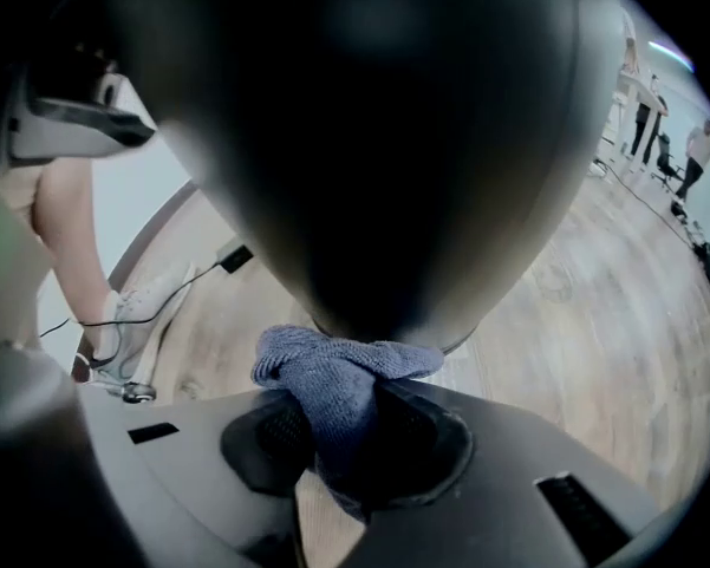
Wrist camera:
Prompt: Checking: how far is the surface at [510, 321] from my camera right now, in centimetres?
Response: 15.5

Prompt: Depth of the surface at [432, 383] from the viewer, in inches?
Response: 5.7

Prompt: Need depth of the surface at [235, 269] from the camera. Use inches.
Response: 11.4

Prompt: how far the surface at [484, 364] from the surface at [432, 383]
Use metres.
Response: 0.055

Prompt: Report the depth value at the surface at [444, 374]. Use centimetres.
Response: 14.7

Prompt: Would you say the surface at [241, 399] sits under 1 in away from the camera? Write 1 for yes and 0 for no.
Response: 0

